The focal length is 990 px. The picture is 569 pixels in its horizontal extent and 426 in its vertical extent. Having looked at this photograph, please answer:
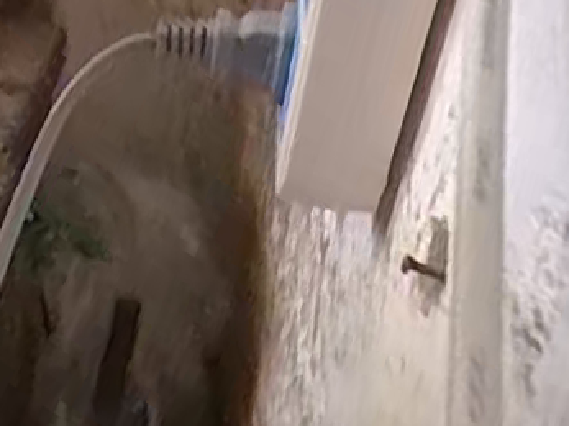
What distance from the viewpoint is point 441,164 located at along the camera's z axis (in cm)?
23.5

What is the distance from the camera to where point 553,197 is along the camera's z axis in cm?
16.5

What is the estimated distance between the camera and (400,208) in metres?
0.266

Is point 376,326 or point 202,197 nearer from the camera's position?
point 376,326

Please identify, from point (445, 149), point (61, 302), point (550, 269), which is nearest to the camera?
point (550, 269)

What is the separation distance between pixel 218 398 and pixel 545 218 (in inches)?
24.55

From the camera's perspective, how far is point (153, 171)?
78.5cm

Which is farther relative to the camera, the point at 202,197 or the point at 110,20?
the point at 110,20

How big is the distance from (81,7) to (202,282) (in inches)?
14.27

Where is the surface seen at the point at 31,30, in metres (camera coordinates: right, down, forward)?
(-0.199, -0.144, 0.782)

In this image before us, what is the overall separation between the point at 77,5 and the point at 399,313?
797 mm

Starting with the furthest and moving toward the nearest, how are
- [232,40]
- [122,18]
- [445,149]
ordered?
1. [122,18]
2. [232,40]
3. [445,149]

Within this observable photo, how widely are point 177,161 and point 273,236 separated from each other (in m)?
0.211

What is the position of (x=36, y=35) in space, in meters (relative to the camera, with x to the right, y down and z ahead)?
(-0.193, -0.139, 0.776)

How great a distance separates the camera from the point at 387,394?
0.270m

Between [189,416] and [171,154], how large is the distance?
0.204 metres

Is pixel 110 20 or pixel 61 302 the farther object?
pixel 110 20

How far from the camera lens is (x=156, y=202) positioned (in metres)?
0.782

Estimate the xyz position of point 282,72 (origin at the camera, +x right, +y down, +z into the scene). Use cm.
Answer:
(0.0, -4.0, 28.2)

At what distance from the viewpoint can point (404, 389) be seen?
0.830 ft

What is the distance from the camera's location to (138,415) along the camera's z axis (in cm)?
79.1

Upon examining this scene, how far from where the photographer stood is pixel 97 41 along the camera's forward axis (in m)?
0.986

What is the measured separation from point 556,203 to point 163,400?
65.6 centimetres
